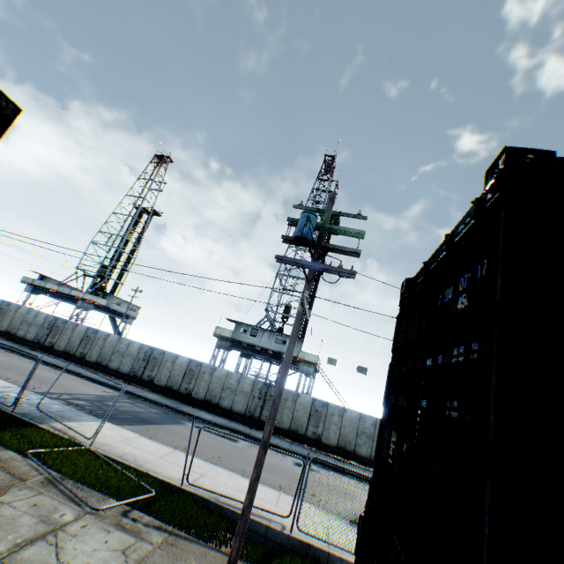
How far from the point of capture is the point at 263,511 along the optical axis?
365 inches

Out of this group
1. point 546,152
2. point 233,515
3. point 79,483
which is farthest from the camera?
point 233,515

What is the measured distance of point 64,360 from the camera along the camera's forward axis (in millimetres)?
25578

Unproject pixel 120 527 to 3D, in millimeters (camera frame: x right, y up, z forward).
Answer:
(-3739, -5674, 6520)

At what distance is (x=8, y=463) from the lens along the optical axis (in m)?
7.63

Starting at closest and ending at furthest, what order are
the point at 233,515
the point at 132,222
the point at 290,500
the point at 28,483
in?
the point at 28,483, the point at 233,515, the point at 290,500, the point at 132,222

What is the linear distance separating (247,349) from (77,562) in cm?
2902

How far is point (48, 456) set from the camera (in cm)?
851

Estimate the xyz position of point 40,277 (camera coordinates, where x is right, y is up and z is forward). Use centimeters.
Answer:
(-3673, 74, 4281)

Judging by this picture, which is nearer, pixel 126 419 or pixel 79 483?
pixel 79 483

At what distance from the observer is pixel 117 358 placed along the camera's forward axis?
83.5 ft

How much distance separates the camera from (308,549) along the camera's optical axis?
8.24m

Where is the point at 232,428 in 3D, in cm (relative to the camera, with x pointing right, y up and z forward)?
(-342, -1008, 1938)

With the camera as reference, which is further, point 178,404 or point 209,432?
point 178,404

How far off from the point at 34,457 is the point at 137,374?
1768cm

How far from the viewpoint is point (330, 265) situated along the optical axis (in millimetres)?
7875

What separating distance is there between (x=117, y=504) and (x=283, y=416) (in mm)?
16047

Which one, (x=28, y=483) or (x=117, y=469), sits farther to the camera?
(x=117, y=469)

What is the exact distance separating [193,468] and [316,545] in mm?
5240

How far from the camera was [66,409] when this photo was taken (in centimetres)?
1320

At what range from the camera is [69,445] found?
32.1 ft

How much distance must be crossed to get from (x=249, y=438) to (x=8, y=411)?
12.9 m

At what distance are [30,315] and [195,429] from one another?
927 inches
